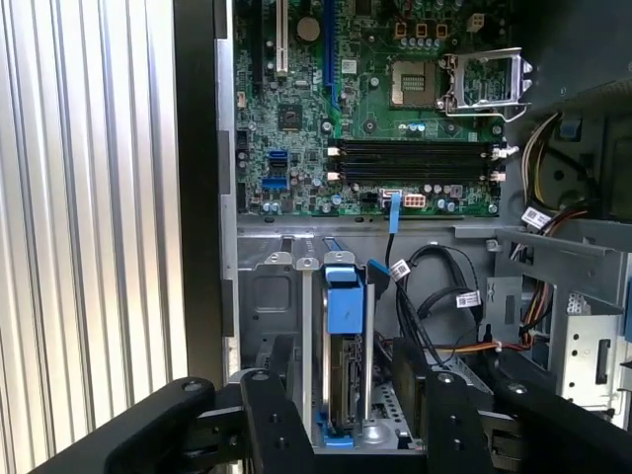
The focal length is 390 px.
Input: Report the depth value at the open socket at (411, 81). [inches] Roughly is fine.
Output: approximately 14 in
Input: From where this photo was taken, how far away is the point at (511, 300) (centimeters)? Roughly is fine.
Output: approximately 34 cm
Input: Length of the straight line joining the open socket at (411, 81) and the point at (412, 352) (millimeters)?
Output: approximately 284 mm
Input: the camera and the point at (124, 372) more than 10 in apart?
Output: yes
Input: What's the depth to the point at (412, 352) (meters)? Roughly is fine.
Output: approximately 0.13 m
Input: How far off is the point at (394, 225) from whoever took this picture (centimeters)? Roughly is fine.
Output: approximately 34 cm
